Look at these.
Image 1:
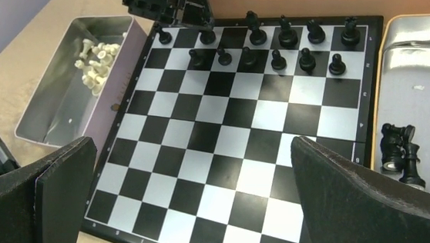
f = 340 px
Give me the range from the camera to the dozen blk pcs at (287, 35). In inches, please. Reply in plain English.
The dozen blk pcs at (287, 35) have a depth from the camera of 14.3 inches.
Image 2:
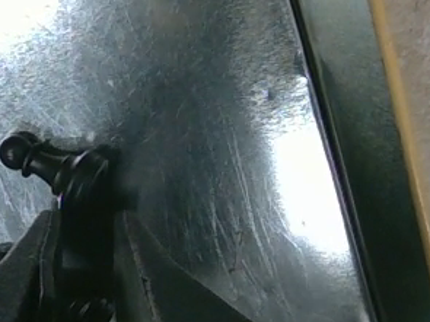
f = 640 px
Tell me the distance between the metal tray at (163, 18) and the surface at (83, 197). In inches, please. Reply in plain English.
The real-world distance between the metal tray at (163, 18) and the surface at (83, 197) is approximately 1.7 inches.
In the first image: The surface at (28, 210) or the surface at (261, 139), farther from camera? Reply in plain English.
Comparing the surface at (261, 139) and the surface at (28, 210), the more distant object is the surface at (261, 139).
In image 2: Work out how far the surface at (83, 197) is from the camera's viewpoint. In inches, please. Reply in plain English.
Along the camera's viewing axis, the surface at (83, 197) is 5.6 inches out.
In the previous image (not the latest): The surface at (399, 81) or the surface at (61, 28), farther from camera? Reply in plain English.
Looking at the surface at (399, 81) and the surface at (61, 28), the one further back is the surface at (61, 28).
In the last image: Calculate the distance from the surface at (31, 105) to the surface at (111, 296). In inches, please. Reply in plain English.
The actual distance between the surface at (31, 105) and the surface at (111, 296) is close to 1.9 inches.
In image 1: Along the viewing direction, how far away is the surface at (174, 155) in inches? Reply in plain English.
By my estimate, the surface at (174, 155) is 13.9 inches from the camera.
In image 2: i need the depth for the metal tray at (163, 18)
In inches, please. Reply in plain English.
The range from the camera to the metal tray at (163, 18) is 5.4 inches.
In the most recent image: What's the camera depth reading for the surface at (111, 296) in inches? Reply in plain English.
From where the picture was taken, the surface at (111, 296) is about 5.9 inches away.
